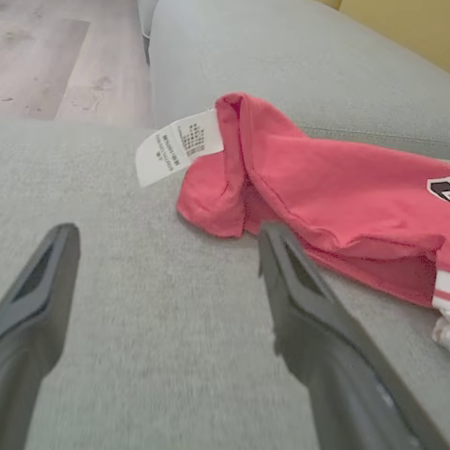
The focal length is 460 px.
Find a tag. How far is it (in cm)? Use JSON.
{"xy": [188, 139], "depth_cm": 25.5}
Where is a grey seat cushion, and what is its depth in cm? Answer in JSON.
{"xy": [260, 42], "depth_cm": 79.0}
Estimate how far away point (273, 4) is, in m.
1.181
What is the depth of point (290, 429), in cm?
17.8
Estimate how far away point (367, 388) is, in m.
0.065
